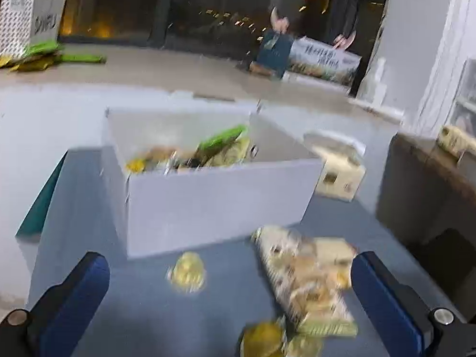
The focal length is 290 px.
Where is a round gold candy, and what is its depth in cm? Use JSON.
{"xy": [188, 270], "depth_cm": 33.0}
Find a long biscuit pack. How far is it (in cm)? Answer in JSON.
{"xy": [303, 280], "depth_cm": 29.0}
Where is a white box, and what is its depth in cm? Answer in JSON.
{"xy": [219, 192], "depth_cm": 34.3}
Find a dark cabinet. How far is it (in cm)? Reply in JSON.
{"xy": [453, 220], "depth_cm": 106.8}
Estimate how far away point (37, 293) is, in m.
0.25
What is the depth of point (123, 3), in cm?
87.3
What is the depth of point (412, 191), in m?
0.98
